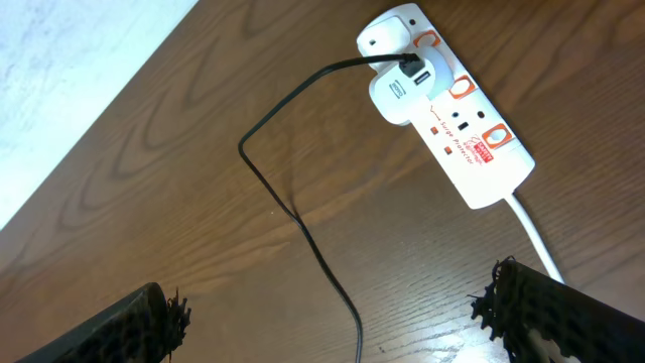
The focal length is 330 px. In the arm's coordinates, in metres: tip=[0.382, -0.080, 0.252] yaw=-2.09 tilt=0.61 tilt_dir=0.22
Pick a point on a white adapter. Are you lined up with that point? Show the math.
White adapter: at (428, 95)
Where the gripper would land if it went straight down: (429, 216)
Gap right in the image ≈ 0.006 m
Gap up in the image ≈ 0.108 m
Image right, in the arm's axes = (cos(yaw), sin(yaw)) = (cos(-2.09), sin(-2.09)) = (-0.496, -0.868)
Image up, in the arm's axes = (-sin(yaw), cos(yaw)) = (0.868, -0.496)
Move = gap right · image right + gap up · image up = 0.006 · (-0.496, -0.868) + 0.108 · (0.868, -0.496) = (0.091, -0.059) m
Target = tip + move = (0.382, -0.080) + (0.091, -0.059) = (0.473, -0.139) m
Length of the move = √(0.091² + (-0.059)²) = 0.108 m
Lined up (within 0.02 m)? 0.108 ≥ 0.02, so no
